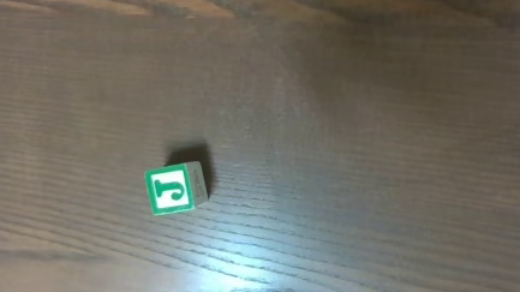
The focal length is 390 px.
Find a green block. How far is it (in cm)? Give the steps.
Position in the image: (177, 191)
Edges: (150, 194), (204, 183)
Size in pixels = √((204 − 150)² + (194 − 183)²) = 55 px
Actual size ≈ 3.7 cm
Depth = focal length × actual size / size in pixels = 390 × 3.7 / 55 = 26.2 cm
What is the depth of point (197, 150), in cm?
27.6
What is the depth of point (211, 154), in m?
0.274
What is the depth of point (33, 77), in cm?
29.4
